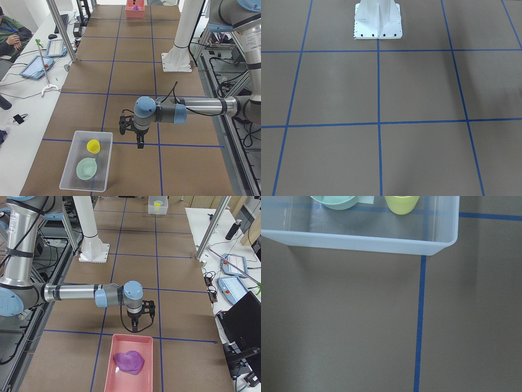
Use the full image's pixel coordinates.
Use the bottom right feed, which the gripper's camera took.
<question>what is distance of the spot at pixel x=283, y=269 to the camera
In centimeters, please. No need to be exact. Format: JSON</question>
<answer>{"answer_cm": 38}</answer>
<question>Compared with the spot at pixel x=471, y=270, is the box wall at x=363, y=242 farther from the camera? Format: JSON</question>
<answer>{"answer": false}</answer>
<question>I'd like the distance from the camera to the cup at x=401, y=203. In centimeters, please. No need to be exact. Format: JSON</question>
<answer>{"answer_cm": 32}</answer>
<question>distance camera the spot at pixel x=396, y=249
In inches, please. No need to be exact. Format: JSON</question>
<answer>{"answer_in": 13}</answer>
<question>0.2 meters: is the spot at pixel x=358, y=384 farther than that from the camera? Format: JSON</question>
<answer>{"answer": true}</answer>
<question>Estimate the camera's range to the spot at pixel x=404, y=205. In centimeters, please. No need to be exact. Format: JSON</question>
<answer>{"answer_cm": 33}</answer>
